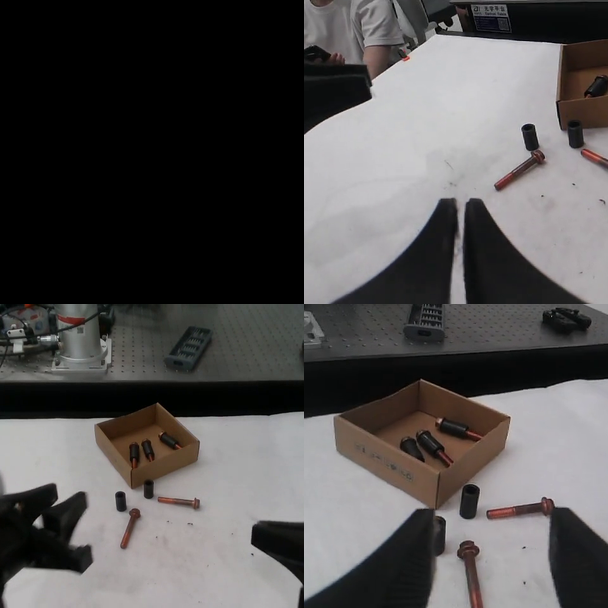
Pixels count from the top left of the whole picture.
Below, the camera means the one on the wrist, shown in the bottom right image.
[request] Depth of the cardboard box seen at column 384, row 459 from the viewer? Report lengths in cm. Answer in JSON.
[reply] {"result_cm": 39.3}
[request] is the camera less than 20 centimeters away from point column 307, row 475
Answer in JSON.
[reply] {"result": false}
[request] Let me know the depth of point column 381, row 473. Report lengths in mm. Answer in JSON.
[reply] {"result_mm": 410}
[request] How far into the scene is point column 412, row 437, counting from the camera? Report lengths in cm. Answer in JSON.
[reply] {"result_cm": 45.4}
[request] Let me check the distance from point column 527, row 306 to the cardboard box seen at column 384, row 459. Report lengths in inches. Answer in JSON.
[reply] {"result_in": 27.1}
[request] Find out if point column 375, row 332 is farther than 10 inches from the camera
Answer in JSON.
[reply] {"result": true}
